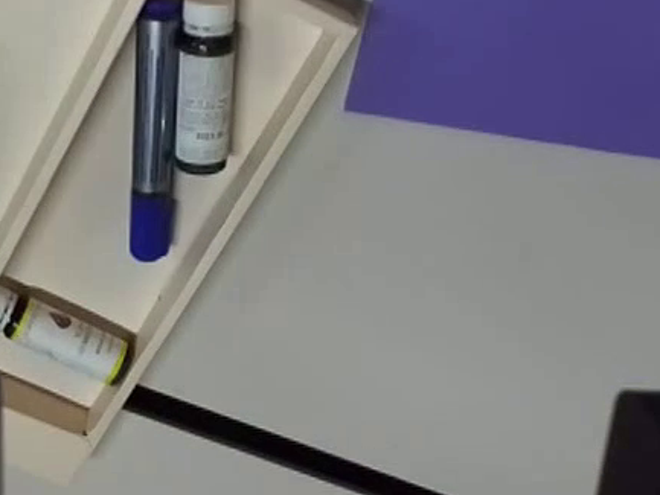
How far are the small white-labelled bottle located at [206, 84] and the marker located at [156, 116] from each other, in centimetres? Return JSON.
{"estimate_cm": 2.8}
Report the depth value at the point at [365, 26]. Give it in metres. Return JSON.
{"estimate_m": 0.505}
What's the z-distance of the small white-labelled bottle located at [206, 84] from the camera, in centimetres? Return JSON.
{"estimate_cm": 48.4}
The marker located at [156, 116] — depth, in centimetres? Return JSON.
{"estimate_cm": 49.3}
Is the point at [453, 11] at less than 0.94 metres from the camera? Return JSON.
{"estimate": true}
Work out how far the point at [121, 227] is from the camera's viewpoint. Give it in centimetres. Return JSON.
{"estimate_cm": 53.7}
